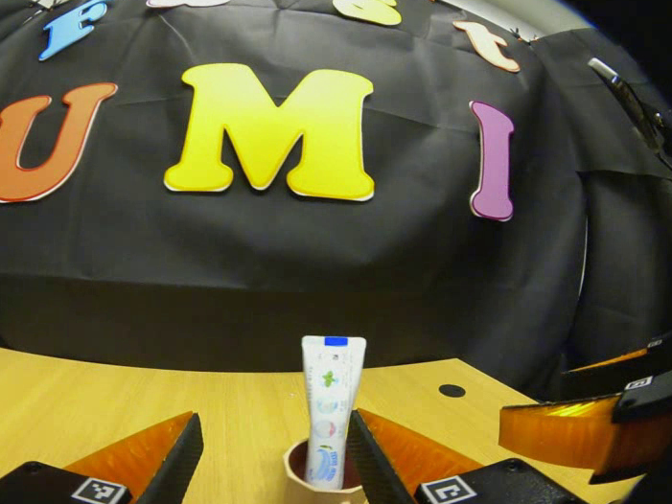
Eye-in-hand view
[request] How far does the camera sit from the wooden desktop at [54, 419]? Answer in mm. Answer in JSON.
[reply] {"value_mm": 173}
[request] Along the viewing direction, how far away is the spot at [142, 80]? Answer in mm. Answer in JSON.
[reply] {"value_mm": 400}
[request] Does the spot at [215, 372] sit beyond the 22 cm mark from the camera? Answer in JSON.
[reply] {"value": true}
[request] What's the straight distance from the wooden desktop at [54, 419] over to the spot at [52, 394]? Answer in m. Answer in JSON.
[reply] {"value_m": 0.062}
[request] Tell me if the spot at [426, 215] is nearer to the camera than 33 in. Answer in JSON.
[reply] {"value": true}
